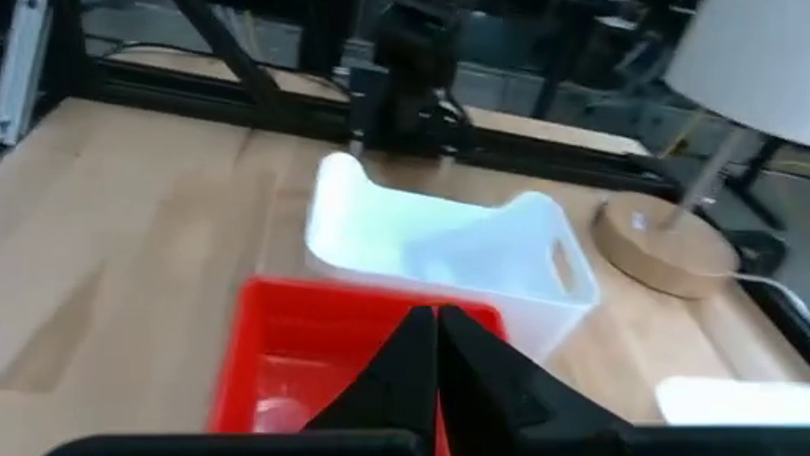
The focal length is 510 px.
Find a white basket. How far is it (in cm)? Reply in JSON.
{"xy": [390, 237], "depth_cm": 43.3}
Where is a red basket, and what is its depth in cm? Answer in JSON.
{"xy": [312, 325], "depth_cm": 30.6}
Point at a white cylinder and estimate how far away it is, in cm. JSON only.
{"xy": [779, 63], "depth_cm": 38.0}
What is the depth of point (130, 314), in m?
0.34
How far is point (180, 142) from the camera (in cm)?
51.2
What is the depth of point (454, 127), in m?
0.61
